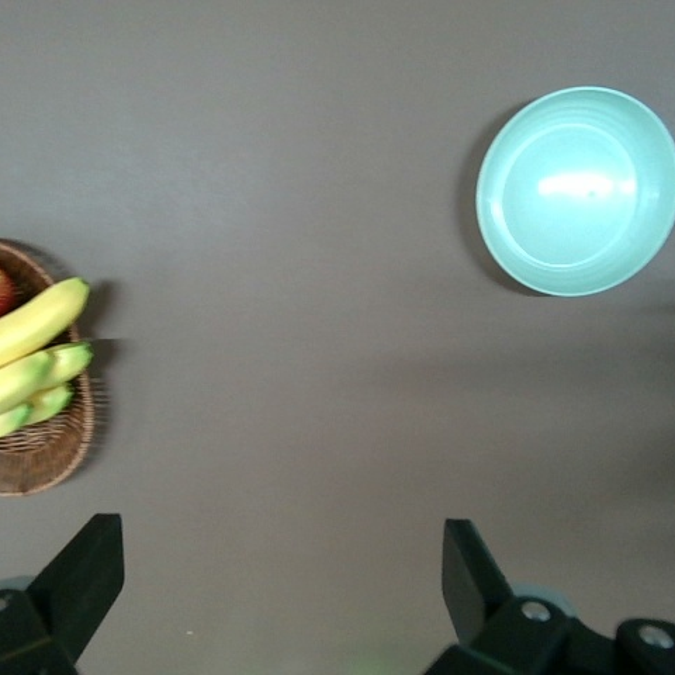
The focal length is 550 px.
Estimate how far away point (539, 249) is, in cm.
55.8
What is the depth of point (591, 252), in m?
0.559
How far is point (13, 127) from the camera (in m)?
0.538
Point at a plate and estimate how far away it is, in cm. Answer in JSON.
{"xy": [581, 176], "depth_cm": 54.4}
